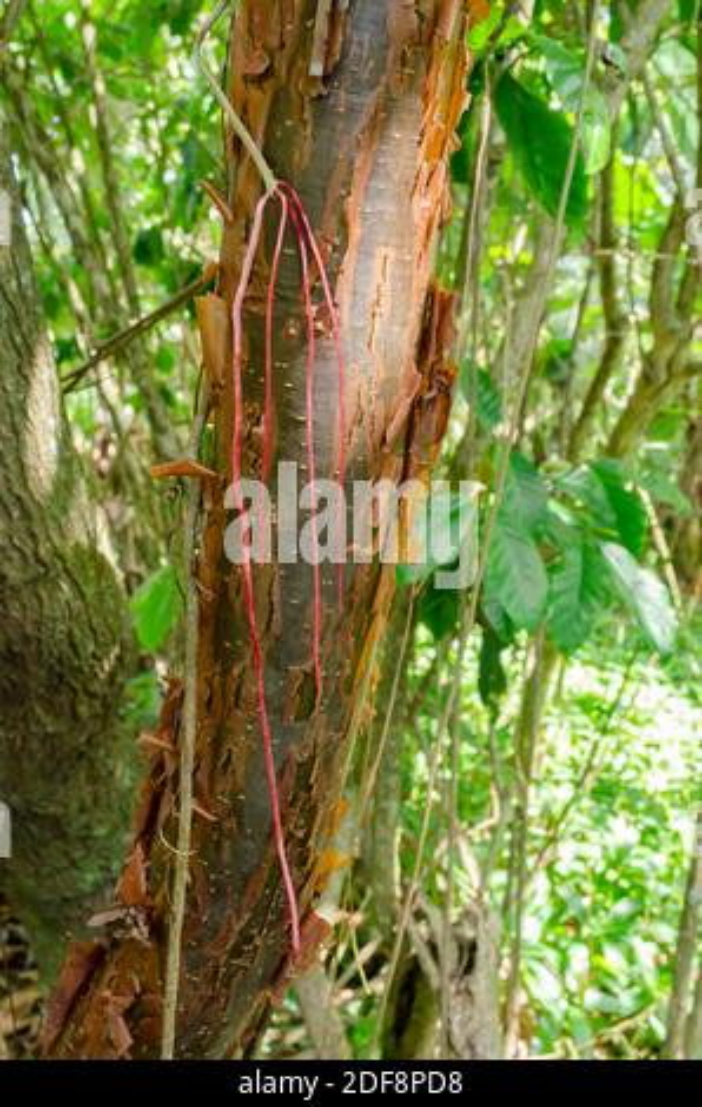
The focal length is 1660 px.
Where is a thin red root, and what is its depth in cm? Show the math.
Location: (246, 575)
Opposite edges: (260, 201), (295, 950)
Span in pixels = sqrt((295 - 260)^2 + (950 - 201)^2) = 750 px
Physical span: about 43.4 cm
Distance = focal length * physical span / span in pixels = 1660 * 43.4 / 750 = 96.1 cm
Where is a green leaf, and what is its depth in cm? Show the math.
Location: (542, 149)
Opposite edges: (505, 74), (580, 224)
Span in pixels = sqrt((580 - 505)^2 + (224 - 74)^2) = 168 px
Physical span: about 13.1 cm
Distance = focal length * physical span / span in pixels = 1660 * 13.1 / 168 = 129.4 cm
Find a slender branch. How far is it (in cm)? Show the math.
Location: (137, 328)
Opposite edges: (64, 385), (215, 269)
Span in pixels = sqrt((215 - 64)^2 + (385 - 269)^2) = 190 px
Physical span: about 16.6 cm
Distance = focal length * physical span / span in pixels = 1660 * 16.6 / 190 = 145.0 cm
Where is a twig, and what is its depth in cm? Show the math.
Location: (184, 757)
Opposite edges: (170, 1058), (203, 385)
Span in pixels = sqrt((203 - 170)^2 + (1058 - 385)^2) = 674 px
Physical span: about 39.5 cm
Distance = focal length * physical span / span in pixels = 1660 * 39.5 / 674 = 97.3 cm
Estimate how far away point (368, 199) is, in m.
0.934
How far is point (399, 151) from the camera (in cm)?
93.3
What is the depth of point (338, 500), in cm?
97.0
